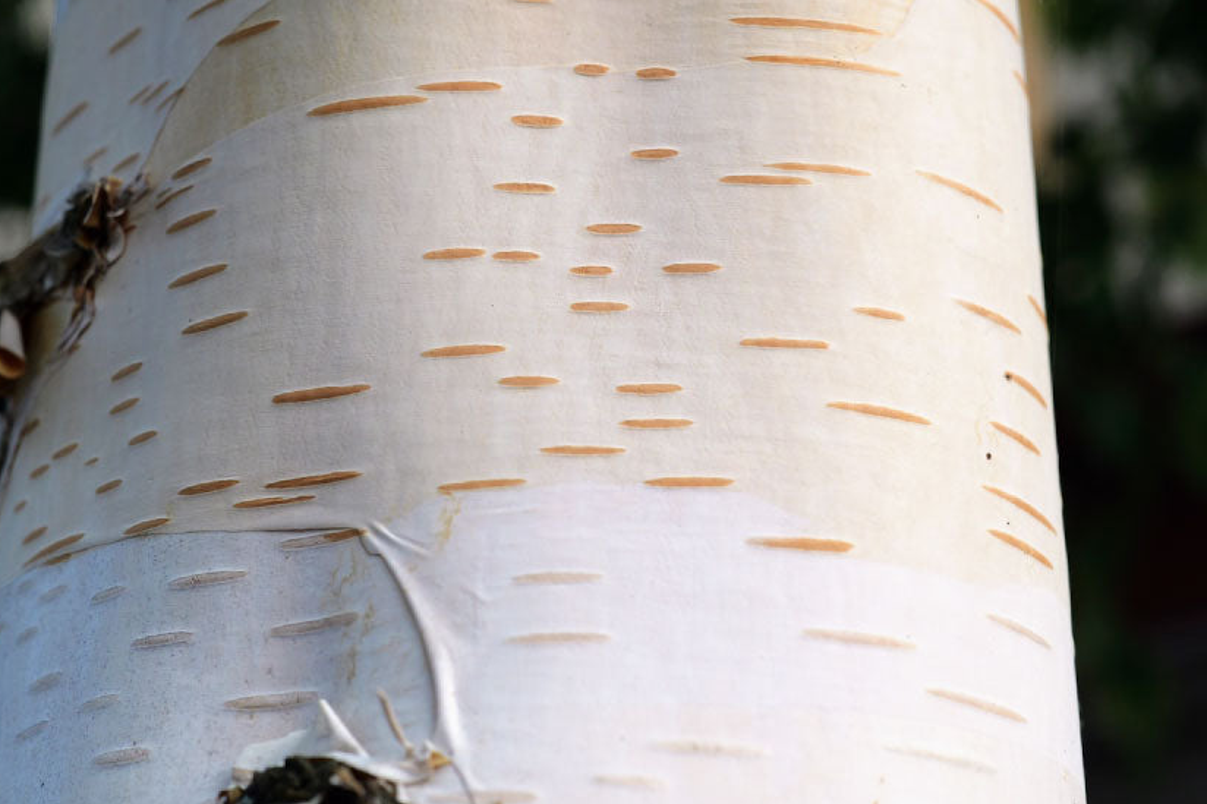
Q1. Estimate the distance from the camera to the point at column 684, row 185. (Unit: millimeters)
A1. approximately 575 mm

Q2. Compute the depth of the horizontal lenticel mark seen at column 822, row 63 in camera coordinates. (Unit: millimeters)
A2. approximately 591 mm

Q3. What distance is the point at column 558, row 486 from the camera at (millimeters)?
A3. approximately 552 mm

Q4. The point at column 623, row 224 is how far from the camera (millimeters)?
A4. approximately 571 mm

